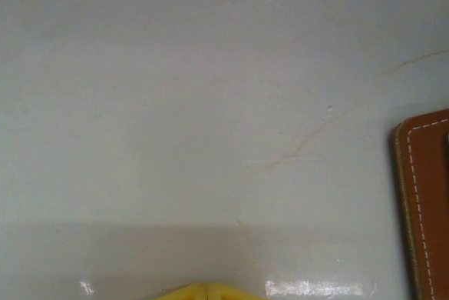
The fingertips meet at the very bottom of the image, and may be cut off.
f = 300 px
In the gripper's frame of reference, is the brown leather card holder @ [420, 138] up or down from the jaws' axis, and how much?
It's 47 millimeters up.

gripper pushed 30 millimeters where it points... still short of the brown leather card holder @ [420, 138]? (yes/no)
no

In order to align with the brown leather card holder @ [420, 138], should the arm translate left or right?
The brown leather card holder @ [420, 138]? right.

